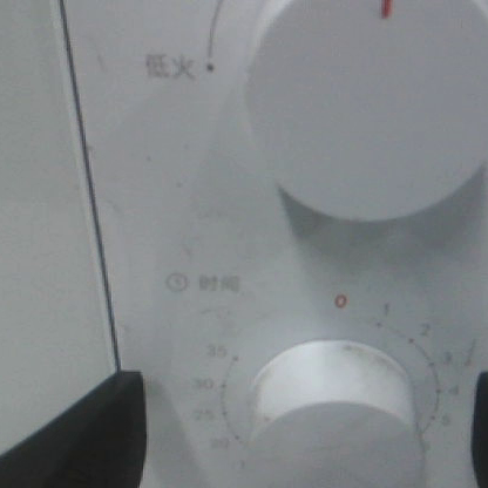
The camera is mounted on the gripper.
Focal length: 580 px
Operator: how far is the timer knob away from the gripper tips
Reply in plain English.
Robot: Distance from the fingertips to the timer knob: 0.8 cm.
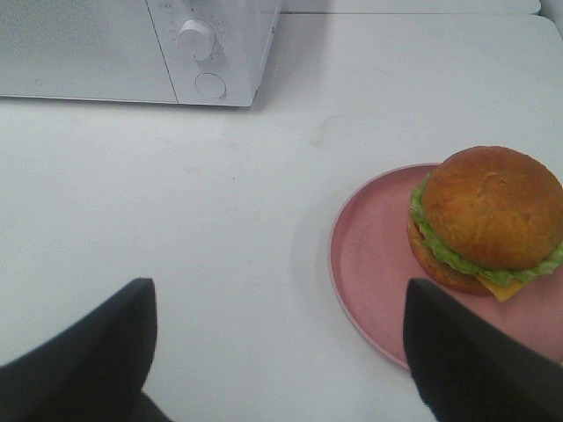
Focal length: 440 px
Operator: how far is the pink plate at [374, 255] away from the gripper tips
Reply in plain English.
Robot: Distance from the fingertips to the pink plate at [374, 255]: 28.6 cm.
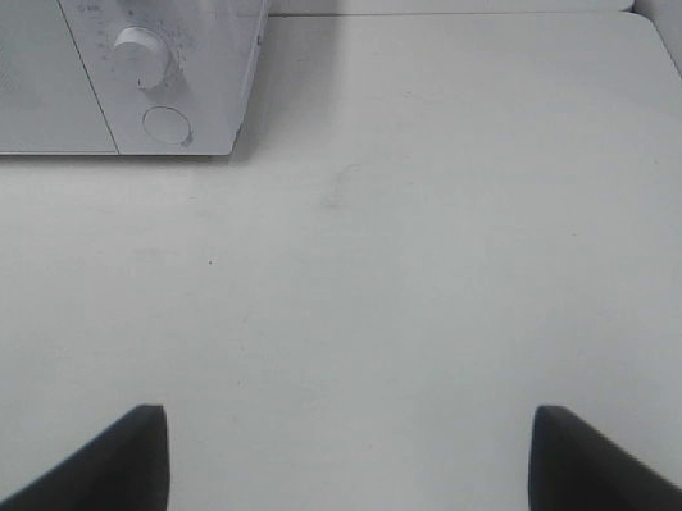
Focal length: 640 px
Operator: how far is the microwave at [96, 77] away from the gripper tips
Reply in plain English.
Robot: Distance from the fingertips to the microwave at [96, 77]: 43.0 cm.
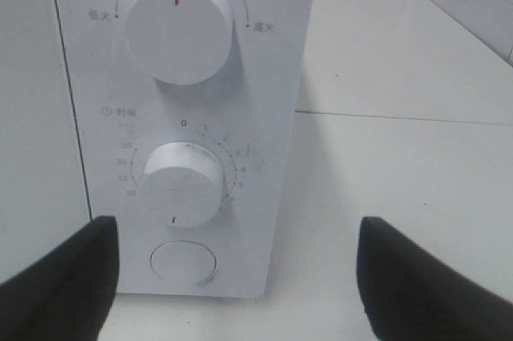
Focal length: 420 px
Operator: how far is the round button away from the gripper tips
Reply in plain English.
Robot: Distance from the fingertips to the round button: 12.1 cm.
